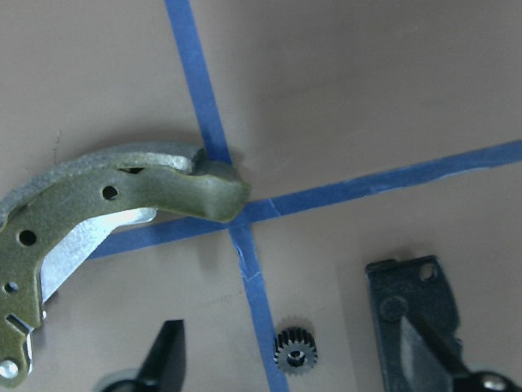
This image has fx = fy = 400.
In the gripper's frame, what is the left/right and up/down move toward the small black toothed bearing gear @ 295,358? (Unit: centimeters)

0.5 cm to the right; 3.2 cm down

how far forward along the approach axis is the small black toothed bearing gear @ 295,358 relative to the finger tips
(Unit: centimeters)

3.6 cm

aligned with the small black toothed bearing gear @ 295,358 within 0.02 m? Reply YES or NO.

NO

